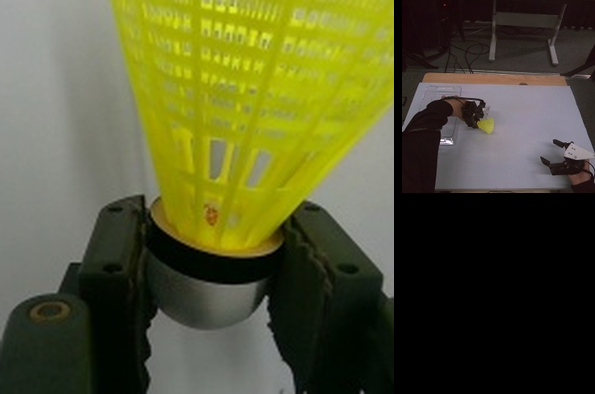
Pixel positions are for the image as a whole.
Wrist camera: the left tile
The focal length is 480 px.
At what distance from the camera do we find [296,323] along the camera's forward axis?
0.282 feet

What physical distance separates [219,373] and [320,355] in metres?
0.073

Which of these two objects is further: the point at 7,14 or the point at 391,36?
the point at 7,14

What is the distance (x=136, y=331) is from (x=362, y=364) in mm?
37

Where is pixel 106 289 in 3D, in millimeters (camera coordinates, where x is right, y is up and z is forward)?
(-15, -15, 74)

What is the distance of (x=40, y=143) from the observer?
5.33 inches

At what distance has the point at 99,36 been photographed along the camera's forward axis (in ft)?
0.433

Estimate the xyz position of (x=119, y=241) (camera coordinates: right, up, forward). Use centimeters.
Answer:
(-1.4, -0.8, 8.6)

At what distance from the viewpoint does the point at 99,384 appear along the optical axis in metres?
0.077

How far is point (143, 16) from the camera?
0.067 m

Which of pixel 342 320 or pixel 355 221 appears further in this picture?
pixel 355 221

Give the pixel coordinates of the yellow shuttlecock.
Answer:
(270, 101)

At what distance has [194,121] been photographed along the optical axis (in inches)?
2.86

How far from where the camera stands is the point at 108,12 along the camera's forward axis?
0.131 m

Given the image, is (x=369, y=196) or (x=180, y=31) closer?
(x=180, y=31)

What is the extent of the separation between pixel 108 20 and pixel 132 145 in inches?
1.36

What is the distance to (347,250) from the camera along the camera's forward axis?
0.083 metres

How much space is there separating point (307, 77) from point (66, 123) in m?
0.087
